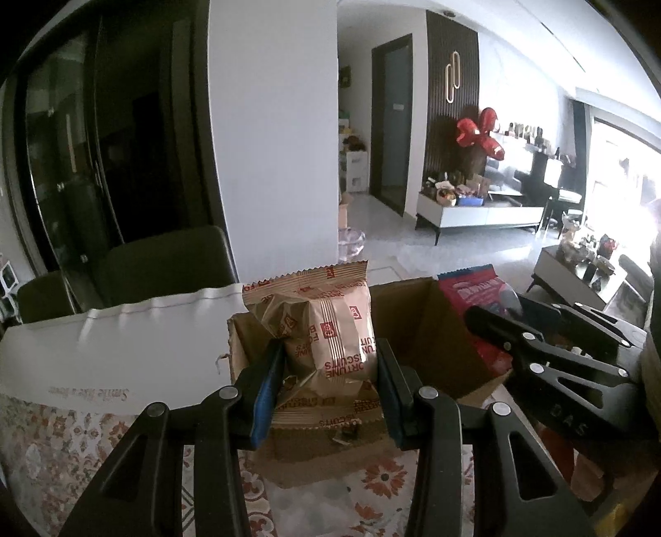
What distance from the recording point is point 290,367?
10.4 cm

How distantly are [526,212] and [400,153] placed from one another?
1708 mm

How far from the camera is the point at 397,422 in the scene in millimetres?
72

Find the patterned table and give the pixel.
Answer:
(53, 446)

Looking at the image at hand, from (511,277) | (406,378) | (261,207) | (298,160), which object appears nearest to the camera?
(406,378)

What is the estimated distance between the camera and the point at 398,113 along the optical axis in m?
2.35

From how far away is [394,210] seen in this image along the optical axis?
9.421 feet

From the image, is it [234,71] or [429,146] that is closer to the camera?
[234,71]

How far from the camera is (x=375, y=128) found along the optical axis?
9.309 feet

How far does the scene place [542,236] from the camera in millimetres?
2537

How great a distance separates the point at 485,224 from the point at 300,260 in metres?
1.96

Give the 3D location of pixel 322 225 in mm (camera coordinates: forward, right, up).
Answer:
(1367, -30, 301)

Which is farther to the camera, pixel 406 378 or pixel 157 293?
pixel 157 293

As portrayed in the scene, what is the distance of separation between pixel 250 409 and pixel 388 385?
51 millimetres

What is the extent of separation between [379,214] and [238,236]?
192.2 centimetres

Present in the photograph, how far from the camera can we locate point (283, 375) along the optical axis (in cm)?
10.3

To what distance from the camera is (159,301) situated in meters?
0.48

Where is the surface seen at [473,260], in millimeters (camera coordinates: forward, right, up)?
(1981, 1291, 185)
